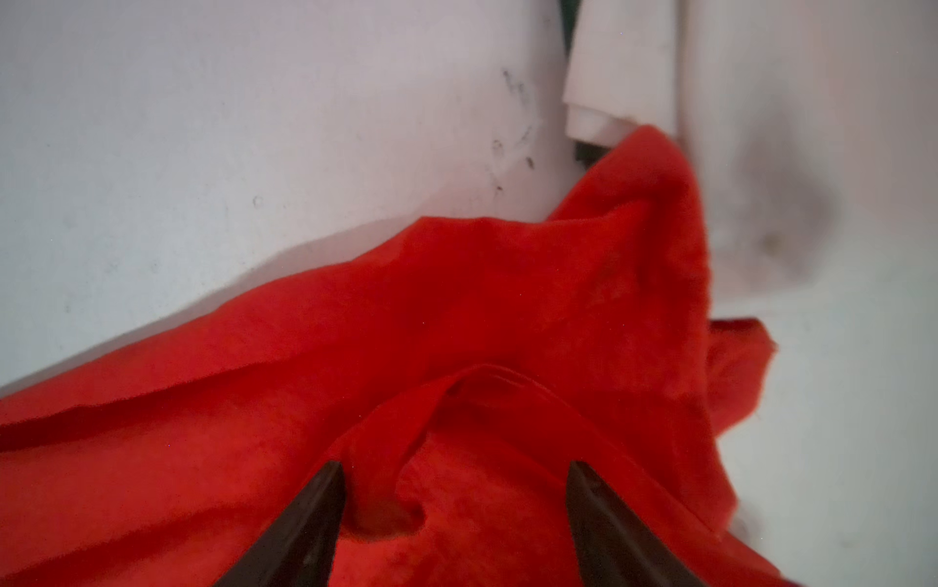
Lateral offset direction of the red cloth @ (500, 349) relative to the TCP: left or right? Answer in JSON.
Answer: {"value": "right"}
How much up or down, in tool terms, separates the jaws' aim from the red cloth? Answer in metres. Answer in JSON. Use signs: + is up.
Answer: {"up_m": 0.017}
How far away from the viewer does the red cloth sit? Answer in metres. Answer in JSON.
Answer: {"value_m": 0.119}
